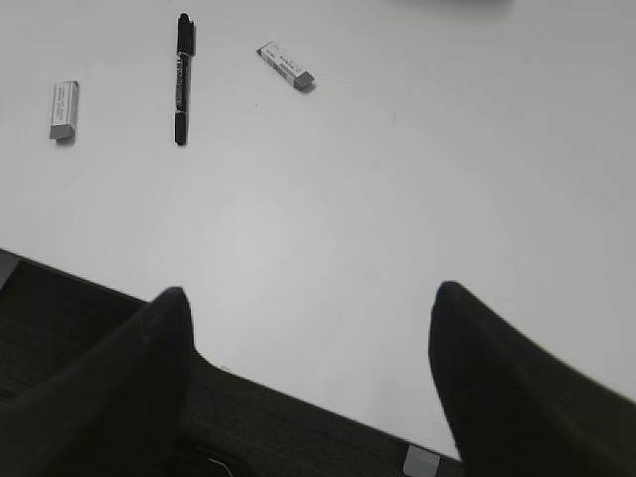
- If the image centre were the origin and the x-axis pointed left, would the eraser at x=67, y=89's x value be negative or positive?
A. positive
B. negative
- A
- If the camera had to dodge the eraser, which way should it dodge, left or right?
A. left
B. right
- B
